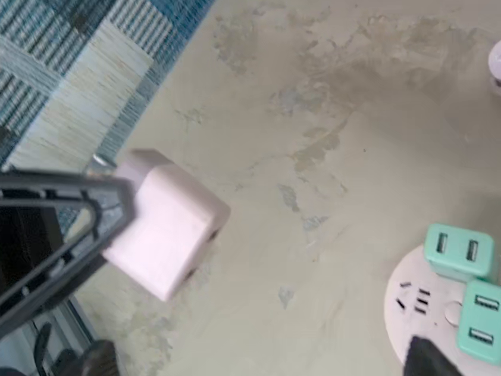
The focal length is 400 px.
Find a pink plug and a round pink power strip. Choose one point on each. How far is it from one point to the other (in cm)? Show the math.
Pink plug: pixel (155, 251), depth ≈ 15.3 cm
Round pink power strip: pixel (420, 298), depth ≈ 29.6 cm
Offset across the image ≈ 17.2 cm
Depth offset = 29.6 - 15.3 = 14.3 cm
Distance = sqrt(offset across the image^2 + depth offset^2) = sqrt(17.2^2 + 14.3^2) = 22.4 cm
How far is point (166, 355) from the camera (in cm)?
42.7
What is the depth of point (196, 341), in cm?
41.5
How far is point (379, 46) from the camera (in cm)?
45.2
